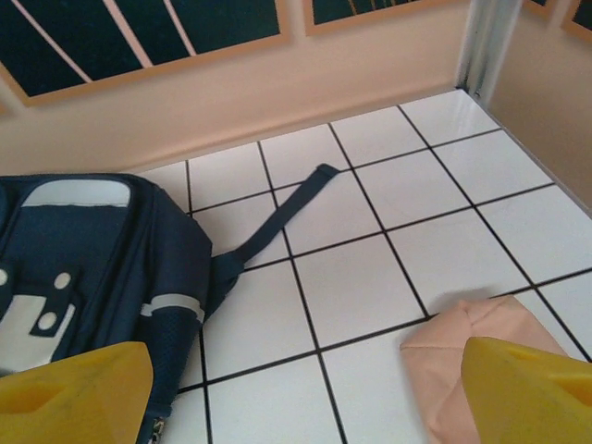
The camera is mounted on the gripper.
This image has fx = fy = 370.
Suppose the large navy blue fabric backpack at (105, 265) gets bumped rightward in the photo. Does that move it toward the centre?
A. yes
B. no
A
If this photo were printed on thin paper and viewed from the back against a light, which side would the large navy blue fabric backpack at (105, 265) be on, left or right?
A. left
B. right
B
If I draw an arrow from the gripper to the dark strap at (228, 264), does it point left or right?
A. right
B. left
B
